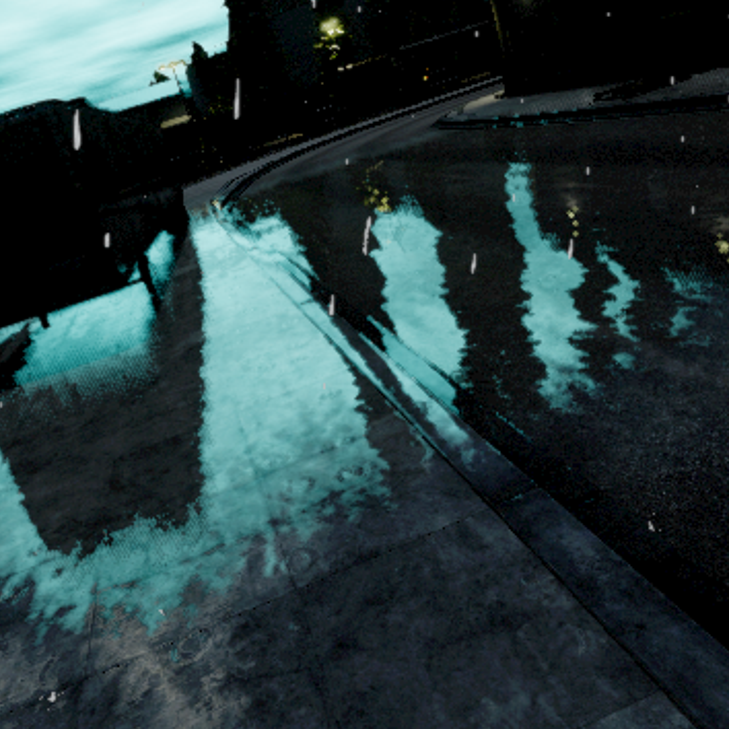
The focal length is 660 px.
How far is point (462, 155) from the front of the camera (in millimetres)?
20431

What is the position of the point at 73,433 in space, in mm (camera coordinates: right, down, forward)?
(-3215, 731, 7122)

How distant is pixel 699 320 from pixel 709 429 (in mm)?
1828

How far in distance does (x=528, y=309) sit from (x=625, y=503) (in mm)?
3512

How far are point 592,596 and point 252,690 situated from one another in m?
1.69

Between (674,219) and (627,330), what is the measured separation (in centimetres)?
349

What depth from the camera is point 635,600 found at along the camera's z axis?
11.2 ft

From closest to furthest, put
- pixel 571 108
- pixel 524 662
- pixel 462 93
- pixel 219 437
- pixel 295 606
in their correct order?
pixel 524 662 < pixel 295 606 < pixel 219 437 < pixel 571 108 < pixel 462 93

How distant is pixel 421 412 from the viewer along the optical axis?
18.1 feet

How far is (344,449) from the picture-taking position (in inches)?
210

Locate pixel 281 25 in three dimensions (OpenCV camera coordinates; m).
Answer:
(-9.21, -37.71, 67.71)

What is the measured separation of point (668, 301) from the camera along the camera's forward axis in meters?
6.89

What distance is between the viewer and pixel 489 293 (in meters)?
8.45

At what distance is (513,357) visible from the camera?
665 cm

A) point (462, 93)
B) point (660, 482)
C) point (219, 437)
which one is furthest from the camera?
point (462, 93)

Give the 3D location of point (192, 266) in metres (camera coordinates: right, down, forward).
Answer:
(-3.89, -2.23, 14.32)

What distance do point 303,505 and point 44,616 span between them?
5.97 feet

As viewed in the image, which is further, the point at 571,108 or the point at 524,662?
the point at 571,108

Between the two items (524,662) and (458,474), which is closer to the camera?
(524,662)

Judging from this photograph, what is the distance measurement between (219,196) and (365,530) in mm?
26241

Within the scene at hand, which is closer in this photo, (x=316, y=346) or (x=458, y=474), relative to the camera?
(x=458, y=474)

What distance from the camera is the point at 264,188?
28.5m

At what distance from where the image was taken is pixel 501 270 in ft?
29.9
